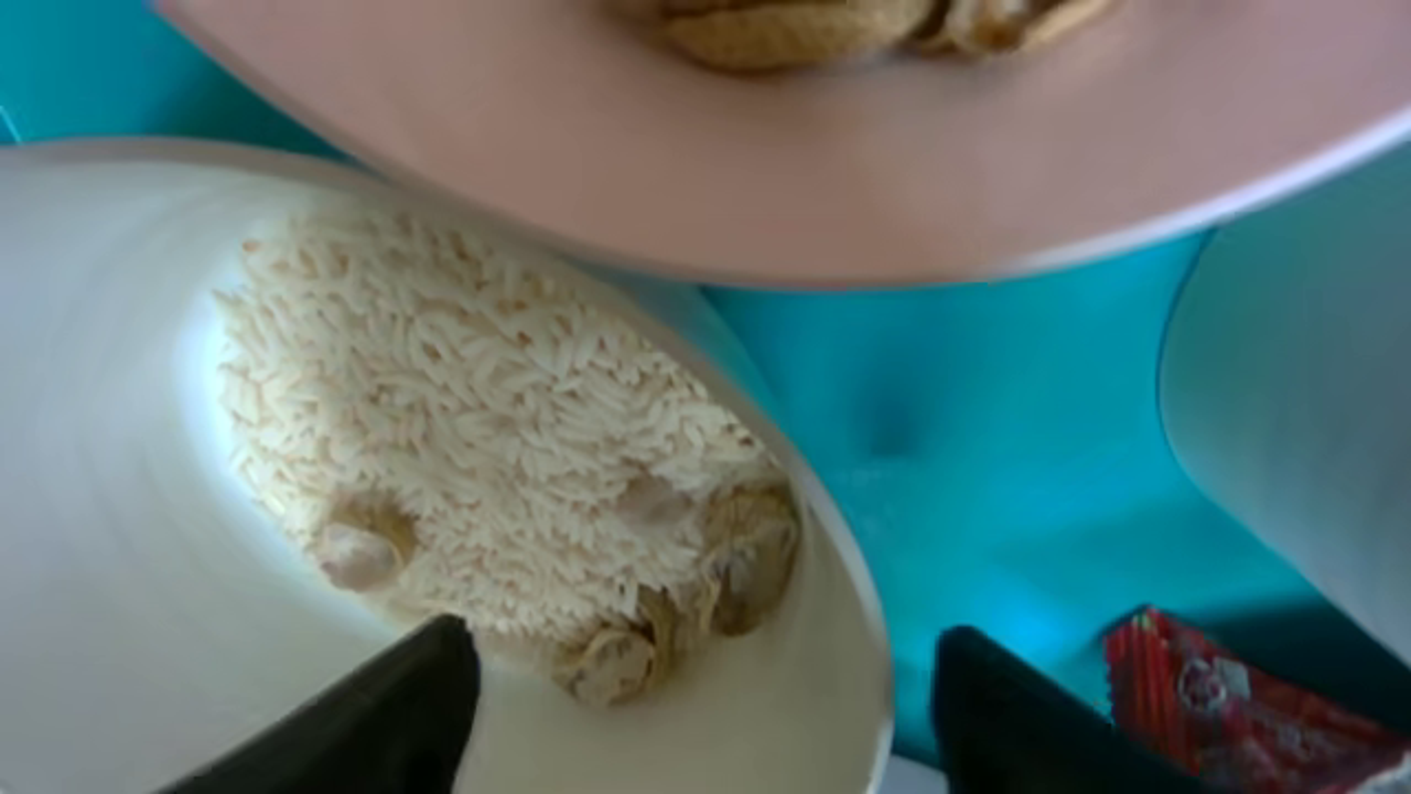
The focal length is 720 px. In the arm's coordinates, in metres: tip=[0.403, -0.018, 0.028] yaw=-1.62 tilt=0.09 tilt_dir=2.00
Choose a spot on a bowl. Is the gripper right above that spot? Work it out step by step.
Bowl: pixel (179, 629)
Where the gripper would land: (708, 579)
Offset right in the image ≈ -0.082 m
Offset up in the image ≈ -0.011 m
Image right, in the arm's axes = (cos(yaw), sin(yaw)) = (cos(-1.62), sin(-1.62)) = (-0.049, -0.999)
Image up, in the arm's axes = (-sin(yaw), cos(yaw)) = (0.999, -0.049)
Move = offset right * image right + offset up * image up = -0.082 * (-0.049, -0.999) + (-0.011) * (0.999, -0.049) = (-0.007, 0.082) m
Target = tip + move = (0.403, -0.018) + (-0.007, 0.082) = (0.396, 0.064) m
Distance to move = sqrt((-0.007)^2 + 0.082^2) = 0.082 m
Lined up (within 0.02 m)? 0.082 >= 0.02, so no
